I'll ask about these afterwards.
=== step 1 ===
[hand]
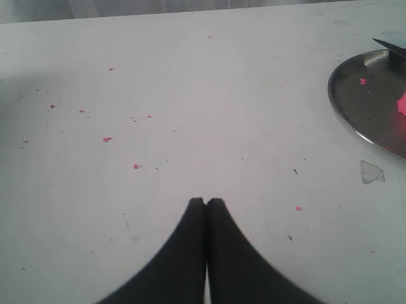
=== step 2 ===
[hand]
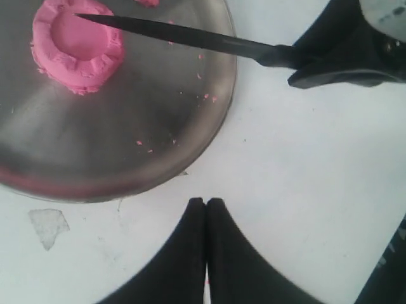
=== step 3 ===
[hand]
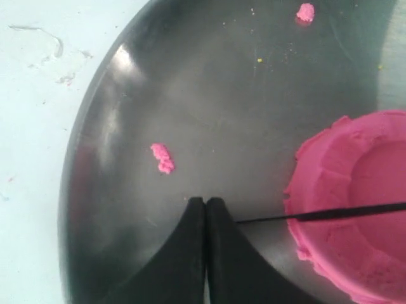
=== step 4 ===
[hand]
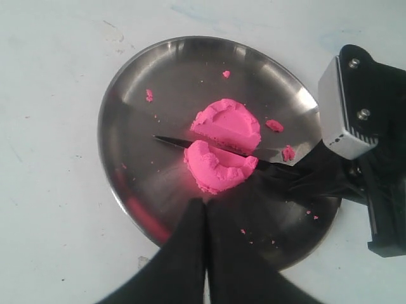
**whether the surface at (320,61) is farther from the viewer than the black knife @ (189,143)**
yes

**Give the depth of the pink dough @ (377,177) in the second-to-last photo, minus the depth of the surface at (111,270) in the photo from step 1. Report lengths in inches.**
-5.1 inches

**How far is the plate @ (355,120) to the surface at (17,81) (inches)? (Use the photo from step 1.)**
18.2 inches

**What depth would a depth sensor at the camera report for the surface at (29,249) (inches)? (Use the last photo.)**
9.3 inches

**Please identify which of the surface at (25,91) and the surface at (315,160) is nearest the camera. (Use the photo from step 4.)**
the surface at (315,160)

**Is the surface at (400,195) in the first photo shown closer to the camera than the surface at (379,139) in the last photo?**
no

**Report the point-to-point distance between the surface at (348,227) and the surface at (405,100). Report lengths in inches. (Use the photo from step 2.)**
7.4 inches

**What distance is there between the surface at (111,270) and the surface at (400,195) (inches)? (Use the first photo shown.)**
10.0 inches

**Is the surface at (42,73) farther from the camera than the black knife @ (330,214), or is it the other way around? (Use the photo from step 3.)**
the surface at (42,73)

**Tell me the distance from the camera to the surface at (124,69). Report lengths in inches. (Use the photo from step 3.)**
5.8 inches

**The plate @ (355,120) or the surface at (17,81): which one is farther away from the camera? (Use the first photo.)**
the surface at (17,81)

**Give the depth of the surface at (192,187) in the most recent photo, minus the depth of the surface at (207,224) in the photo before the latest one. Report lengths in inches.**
7.9 inches

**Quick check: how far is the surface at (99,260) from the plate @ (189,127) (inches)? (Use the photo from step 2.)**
5.2 inches

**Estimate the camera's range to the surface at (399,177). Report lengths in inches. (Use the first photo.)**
11.8 inches

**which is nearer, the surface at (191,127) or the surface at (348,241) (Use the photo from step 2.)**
the surface at (191,127)

